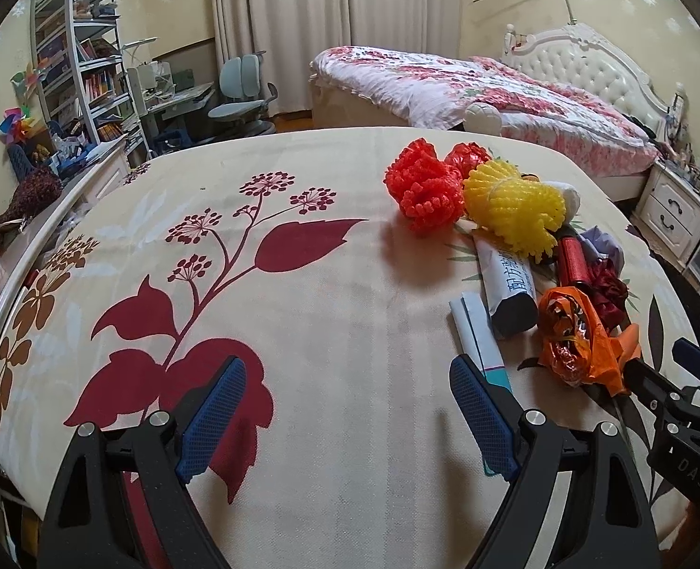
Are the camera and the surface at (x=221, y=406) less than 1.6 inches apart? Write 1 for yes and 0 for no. 0
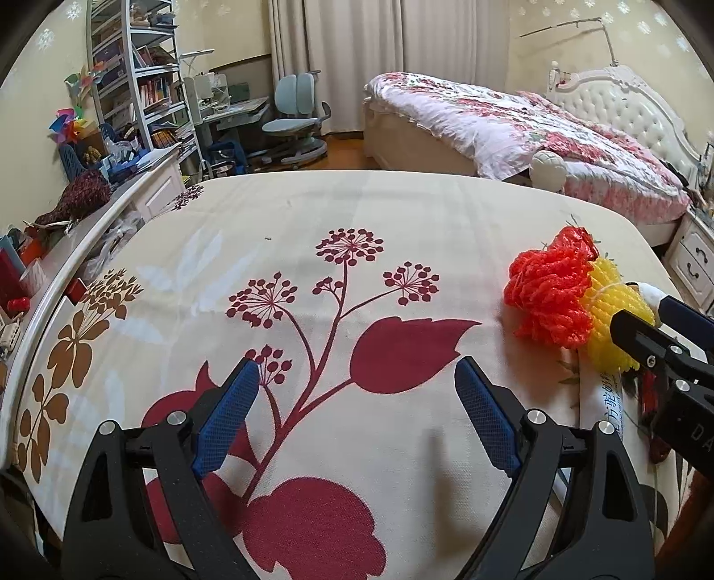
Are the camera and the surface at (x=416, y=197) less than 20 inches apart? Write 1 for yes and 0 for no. 1
